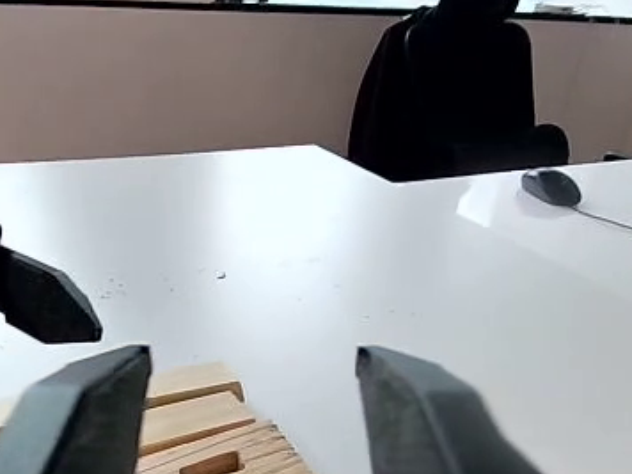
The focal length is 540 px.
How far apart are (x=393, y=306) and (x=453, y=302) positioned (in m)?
0.06

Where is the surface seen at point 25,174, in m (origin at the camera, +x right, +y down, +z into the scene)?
(-0.404, -0.086, 0.751)

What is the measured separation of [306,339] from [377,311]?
80 mm

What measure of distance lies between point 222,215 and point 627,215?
0.53 meters

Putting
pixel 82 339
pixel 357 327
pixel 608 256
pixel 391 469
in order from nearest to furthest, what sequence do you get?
pixel 391 469 → pixel 82 339 → pixel 357 327 → pixel 608 256

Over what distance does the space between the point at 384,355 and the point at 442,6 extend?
4.720 ft

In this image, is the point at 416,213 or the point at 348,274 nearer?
the point at 348,274

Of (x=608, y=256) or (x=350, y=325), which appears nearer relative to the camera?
(x=350, y=325)

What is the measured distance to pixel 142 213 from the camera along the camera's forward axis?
648 millimetres

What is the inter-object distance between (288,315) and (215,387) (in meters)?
0.13

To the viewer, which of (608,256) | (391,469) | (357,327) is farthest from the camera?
(608,256)

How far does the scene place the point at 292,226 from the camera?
2.120ft

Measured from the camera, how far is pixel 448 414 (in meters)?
0.07

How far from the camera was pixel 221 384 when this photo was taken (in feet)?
1.12

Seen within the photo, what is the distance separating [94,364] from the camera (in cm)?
8.5

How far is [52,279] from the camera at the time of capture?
20.6 cm

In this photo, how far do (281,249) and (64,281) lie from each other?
385 millimetres

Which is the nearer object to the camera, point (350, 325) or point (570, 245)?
point (350, 325)

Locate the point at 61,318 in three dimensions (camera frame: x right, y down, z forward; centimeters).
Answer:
(-10.0, 3.1, 20.3)

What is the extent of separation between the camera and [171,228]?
614mm

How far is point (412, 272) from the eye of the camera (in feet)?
1.82

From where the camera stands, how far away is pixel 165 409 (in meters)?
0.31

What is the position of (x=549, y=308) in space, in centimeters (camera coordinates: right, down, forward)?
(21.3, 6.7, 50.7)
